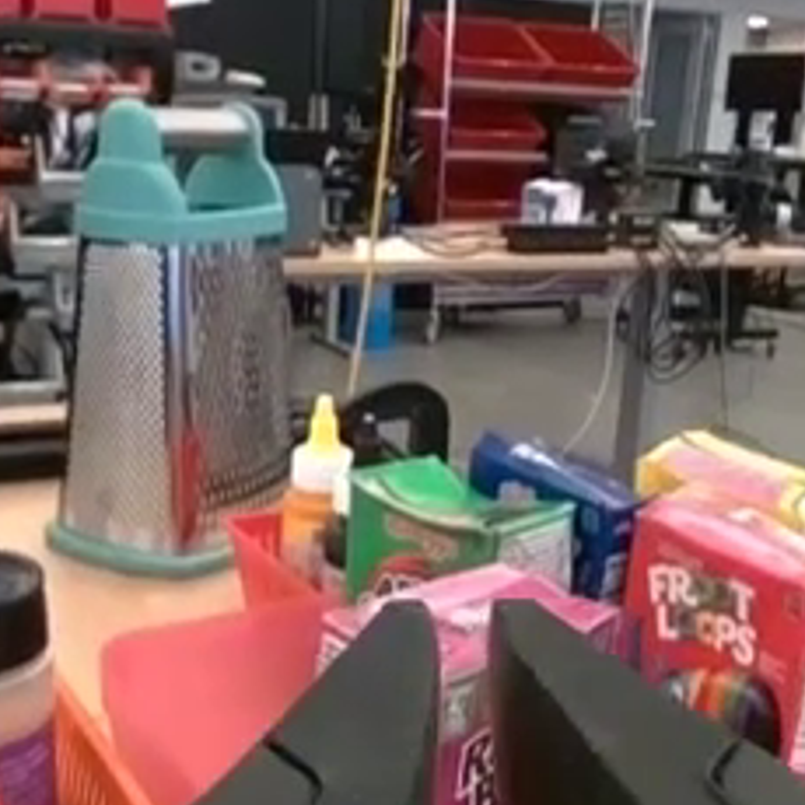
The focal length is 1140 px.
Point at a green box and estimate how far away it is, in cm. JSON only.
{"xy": [428, 530], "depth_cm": 38.7}
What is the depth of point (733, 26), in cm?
569.7
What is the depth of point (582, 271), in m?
2.673
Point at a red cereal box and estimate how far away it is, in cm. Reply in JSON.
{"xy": [747, 600], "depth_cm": 34.1}
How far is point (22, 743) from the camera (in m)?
0.323
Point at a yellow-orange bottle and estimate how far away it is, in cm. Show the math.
Pixel: (320, 456)
Edge pixels: (291, 563), (335, 412)
Span in the image = sqrt((335 - 291)^2 + (563 - 412)^2) = 157 px
Real span ≈ 7.0 cm
Distance from the camera = focal length * real span / span in the image = 1140 * 7.0 / 157 = 50.8 cm
